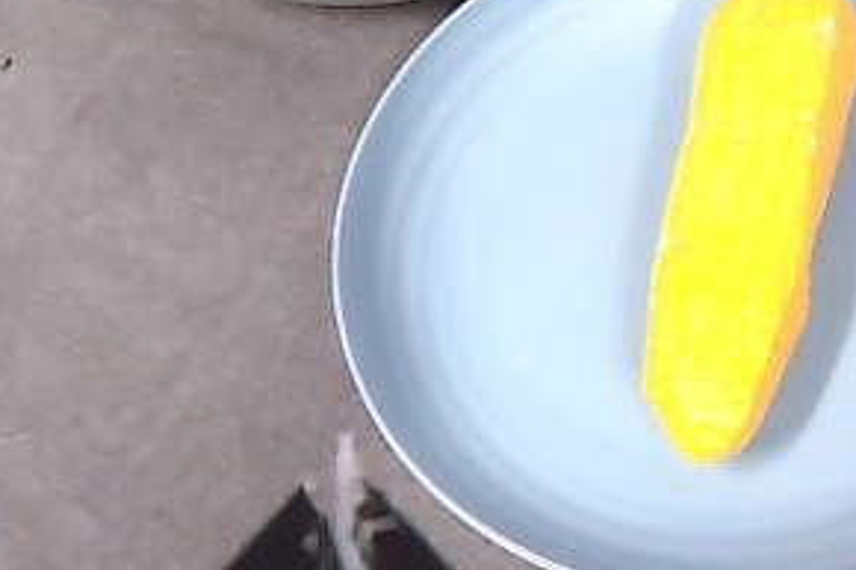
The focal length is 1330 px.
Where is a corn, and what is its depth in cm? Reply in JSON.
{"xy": [783, 42], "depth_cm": 33.6}
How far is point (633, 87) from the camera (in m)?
0.387
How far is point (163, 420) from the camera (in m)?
0.394
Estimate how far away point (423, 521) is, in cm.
35.4
